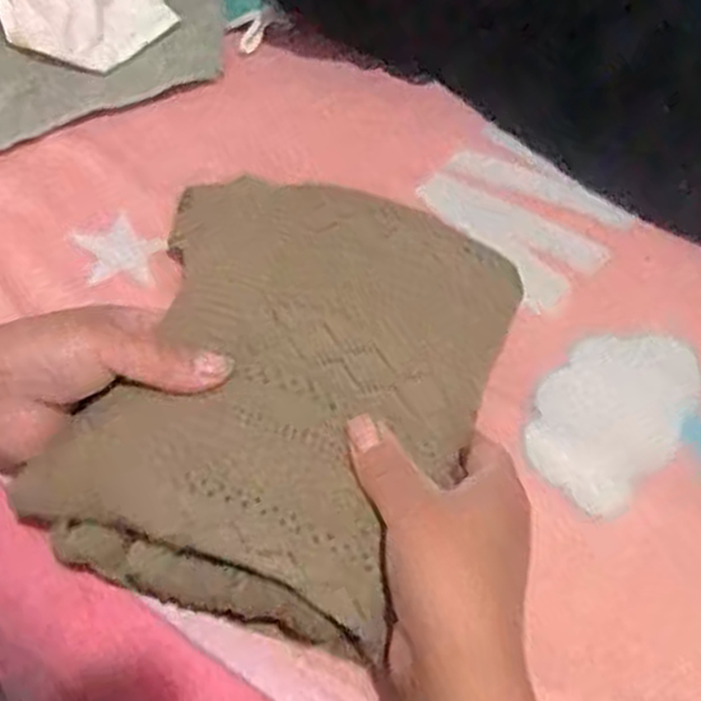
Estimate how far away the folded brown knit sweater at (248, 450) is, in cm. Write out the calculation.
Edges: (351, 187), (181, 607)
Actual size ≈ 21.3 cm
Size in pixels = √((351 − 181)² + (607 − 187)²) = 453 px
Focal length ≈ 930 px
Depth = focal length × actual size / size in pixels = 930 × 21.3 / 453 = 43.7 cm
